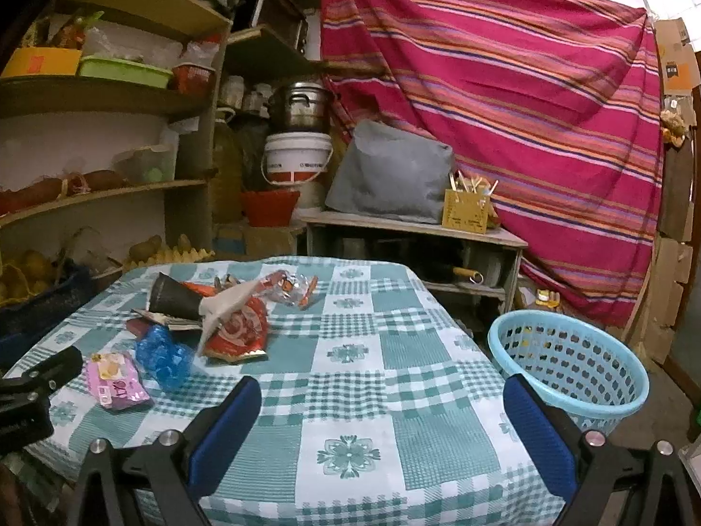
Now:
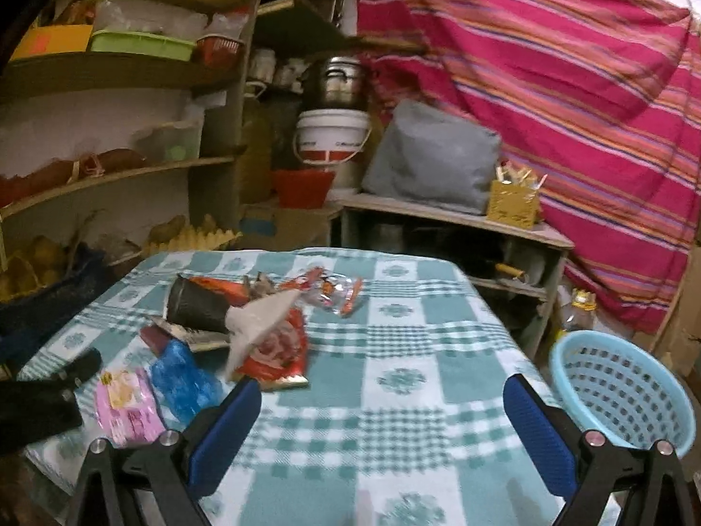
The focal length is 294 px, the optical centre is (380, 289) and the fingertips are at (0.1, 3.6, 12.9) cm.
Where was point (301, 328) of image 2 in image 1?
[263, 315]
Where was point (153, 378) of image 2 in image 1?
[137, 355]
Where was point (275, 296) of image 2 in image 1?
[239, 285]
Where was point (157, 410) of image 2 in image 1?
[139, 380]
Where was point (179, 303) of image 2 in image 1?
[160, 294]
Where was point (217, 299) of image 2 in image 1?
[192, 292]
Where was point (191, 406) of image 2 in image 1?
[168, 366]
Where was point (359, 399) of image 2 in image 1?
[310, 367]
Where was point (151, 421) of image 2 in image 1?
[134, 387]
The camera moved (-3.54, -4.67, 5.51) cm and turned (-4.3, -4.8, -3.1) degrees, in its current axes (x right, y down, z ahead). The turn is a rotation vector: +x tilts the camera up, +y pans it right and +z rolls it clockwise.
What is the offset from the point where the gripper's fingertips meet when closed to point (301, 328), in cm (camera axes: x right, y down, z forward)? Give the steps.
Same point in image 1: (263, 315)
Lens distortion: small
Corrected for the turn = (263, 315) rotated by (4.3, 4.8, 3.1) degrees = (290, 287)
Shift in y = 287 − 328 = -41 px
Pixels from centre = 287 − 289 = -2 px
Depth = (focal length × move down − pixels from centre × move ahead) / shift = (294 × (-4.67) − (-2) × 5.51) / (-41) = (-1372.98 − (-11.02)) / (-41) = -1361.96 / (-41) = 33.2 cm
Right of the camera ≈ -9.2 cm
Down from the camera ≈ 4.5 cm
Offset = (right, down, depth) − fingertips = (-9.2, 4.5, 33.2) − (0.1, 3.6, 12.9) = (-9.3, 0.9, 20.3) cm
Between the fingers? no
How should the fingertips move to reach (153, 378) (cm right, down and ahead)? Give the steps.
Same point in image 1: (137, 355)
Lens distortion: too large to triangulate
Depth ≈ 21.0 cm
Right of the camera ≈ -21.8 cm
Down from the camera ≈ 8.5 cm
Offset = (right, down, depth) − fingertips = (-21.8, 8.5, 21.0) − (0.1, 3.6, 12.9) = (-21.9, 4.9, 8.1) cm
Between the fingers? no
